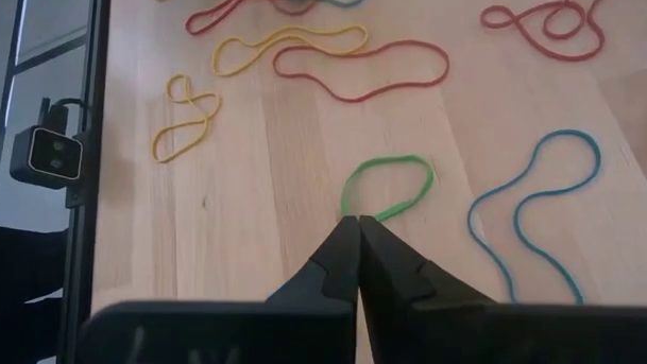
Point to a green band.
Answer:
(388, 187)

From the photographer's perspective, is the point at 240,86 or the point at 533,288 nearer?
the point at 533,288

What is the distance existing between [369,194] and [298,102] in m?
0.101

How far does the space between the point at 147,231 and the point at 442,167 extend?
9.69 inches

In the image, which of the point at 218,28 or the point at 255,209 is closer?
the point at 255,209

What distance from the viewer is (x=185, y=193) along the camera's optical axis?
294 millimetres

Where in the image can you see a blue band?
(551, 192)

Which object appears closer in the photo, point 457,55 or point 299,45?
point 457,55

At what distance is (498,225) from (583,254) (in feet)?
0.150

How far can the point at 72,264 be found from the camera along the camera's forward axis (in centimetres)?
31.1

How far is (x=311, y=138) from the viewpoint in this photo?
0.271 metres

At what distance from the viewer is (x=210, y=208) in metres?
0.281

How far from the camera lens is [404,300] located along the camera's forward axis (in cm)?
6.3

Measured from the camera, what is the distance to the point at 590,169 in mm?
205

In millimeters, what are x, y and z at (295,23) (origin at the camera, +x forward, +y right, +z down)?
(310, -25, -143)

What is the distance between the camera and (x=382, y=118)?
257 millimetres

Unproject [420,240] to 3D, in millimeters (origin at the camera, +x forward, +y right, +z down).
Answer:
(223, 63, 38)

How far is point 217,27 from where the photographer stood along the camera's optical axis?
1.119 ft

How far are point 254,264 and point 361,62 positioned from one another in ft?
0.588
